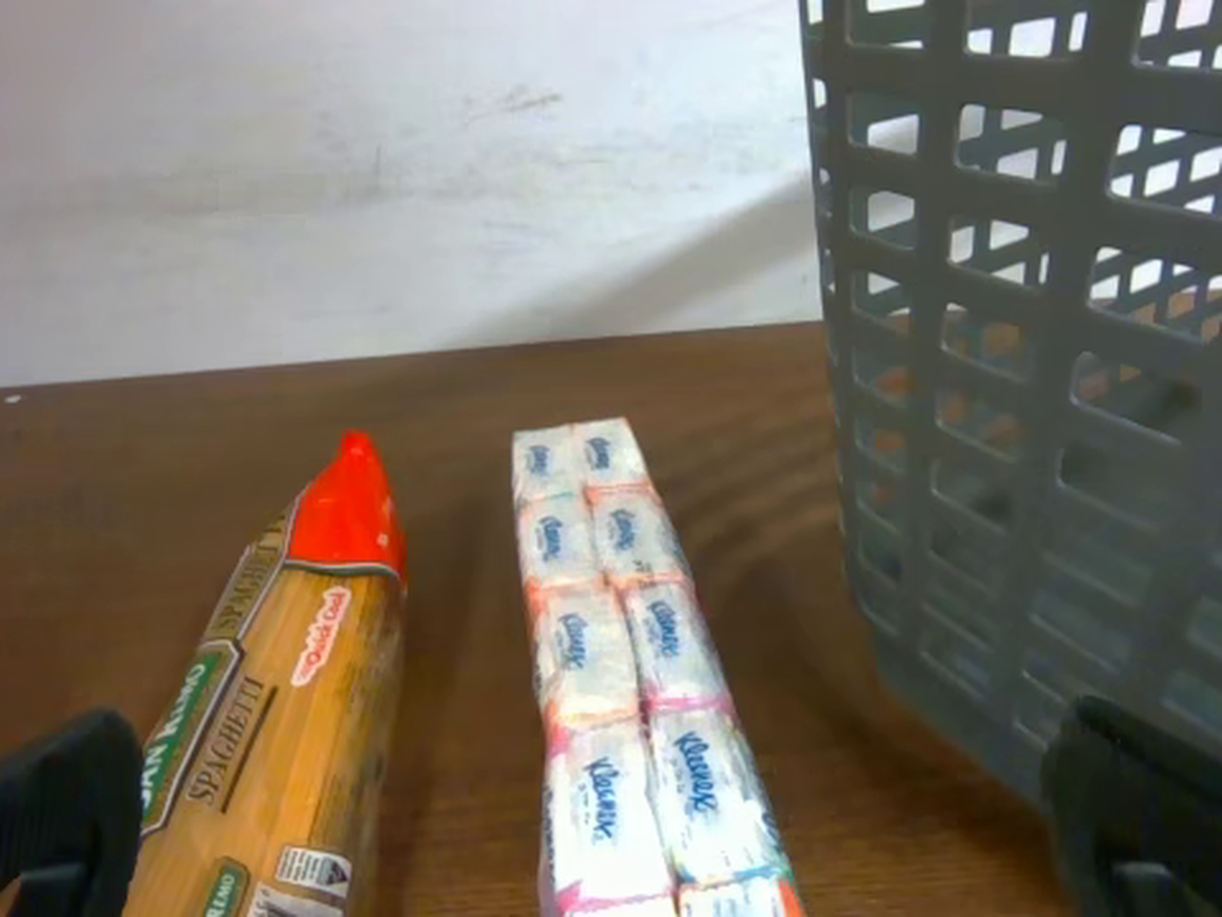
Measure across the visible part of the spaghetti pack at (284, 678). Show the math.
True span ~ 7.5 cm
Edge pixels: (189, 667), (399, 692)
Span in the image = sqrt((399 - 189)**2 + (692 - 667)**2) = 211 px
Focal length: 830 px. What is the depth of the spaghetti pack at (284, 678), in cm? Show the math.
Distance = focal length * true span / span in the image = 830 * 7.5 / 211 = 29.5 cm
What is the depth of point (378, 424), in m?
0.540
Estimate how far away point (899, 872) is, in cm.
25.8
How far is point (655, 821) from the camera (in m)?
0.205
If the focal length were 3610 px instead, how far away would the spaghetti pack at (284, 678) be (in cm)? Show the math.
Distance = focal length * true span / span in the image = 3610 * 7.5 / 211 = 128.3 cm
